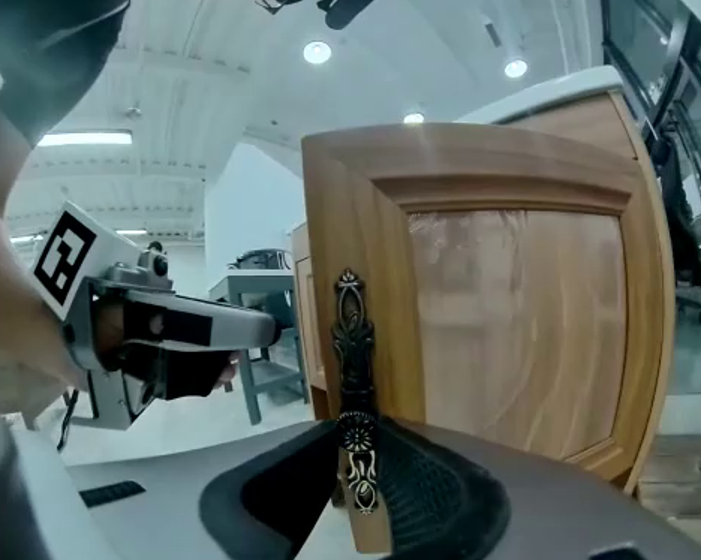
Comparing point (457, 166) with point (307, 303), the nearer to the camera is point (457, 166).
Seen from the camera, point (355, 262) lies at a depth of 4 inches.
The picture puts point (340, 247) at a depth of 4 inches.
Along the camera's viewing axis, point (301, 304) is 19 inches out.
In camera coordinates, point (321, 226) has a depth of 4 inches.
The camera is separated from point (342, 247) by 4 inches.
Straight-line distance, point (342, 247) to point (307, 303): 15 inches.
